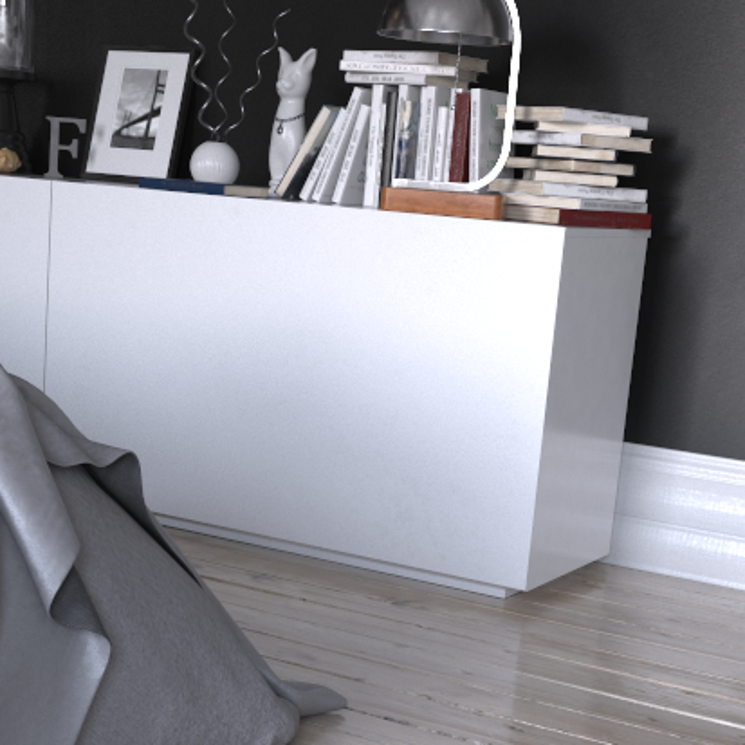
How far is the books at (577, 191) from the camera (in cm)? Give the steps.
Endpoints: (489, 184), (647, 195)
True size ≈ 39.0 cm
Apparent size = √((647 - 489)² + (195 - 184)²) = 158 px
Focal length ≈ 1600 px
Distance = focal length × true size / apparent size = 1600 × 39.0 / 158 = 394.9 cm
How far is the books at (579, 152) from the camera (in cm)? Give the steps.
Endpoints: (533, 149), (615, 156)
True size ≈ 20.3 cm
Apparent size = √((615 - 533)² + (156 - 149)²) = 82 px
Distance = focal length × true size / apparent size = 1600 × 20.3 / 82 = 396.1 cm
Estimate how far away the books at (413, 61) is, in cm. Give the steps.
Endpoints: (340, 60), (487, 62)
True size ≈ 38.2 cm
Apparent size = √((487 - 340)² + (62 - 60)²) = 147 px
Distance = focal length × true size / apparent size = 1600 × 38.2 / 147 = 415.8 cm
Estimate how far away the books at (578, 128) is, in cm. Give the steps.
Endpoints: (536, 125), (632, 132)
True size ≈ 23.8 cm
Apparent size = √((632 - 536)² + (132 - 125)²) = 96 px
Distance = focal length × true size / apparent size = 1600 × 23.8 / 96 = 396.7 cm
